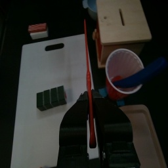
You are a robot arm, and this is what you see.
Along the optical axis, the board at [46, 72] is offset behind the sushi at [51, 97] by 7.7 cm.
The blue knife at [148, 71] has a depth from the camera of 23.7 cm.
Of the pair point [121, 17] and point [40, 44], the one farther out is point [40, 44].
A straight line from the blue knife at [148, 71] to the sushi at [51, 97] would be 26.7 cm long.
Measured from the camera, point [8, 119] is 33.8 cm away.
